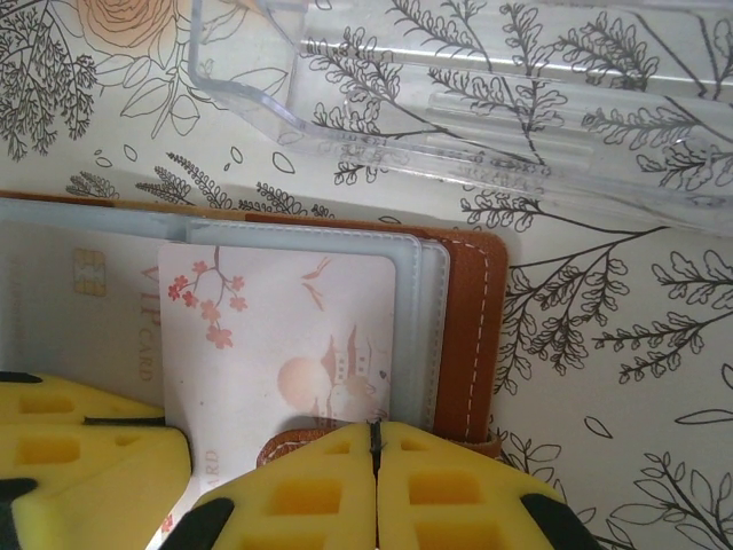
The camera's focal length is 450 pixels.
(1) Please estimate how far the grey VIP credit card at <103, 309> lies from the brown card holder at <464, 332>.
Solution: roughly 90 millimetres
(2) Please estimate how far point <549, 390> lies from point <245, 429>.
Solution: roughly 67 millimetres
(3) Please estimate how far point <148, 484> lies from point <280, 173>.
Solution: roughly 74 millimetres
(4) Please estimate how far point <368, 25> lies from point <199, 110>.
Solution: roughly 47 millimetres
(5) farther from camera: the brown card holder at <464, 332> than the grey VIP credit card at <103, 309>? (yes/no)
Solution: no
(6) Depth reading at point <245, 429>?
Solution: roughly 102 millimetres
(7) How far away does point <157, 463> sit from the point where this was shot?
Solution: roughly 97 millimetres
(8) Please report the distance between the lens and point <148, 484>.
Solution: roughly 94 millimetres
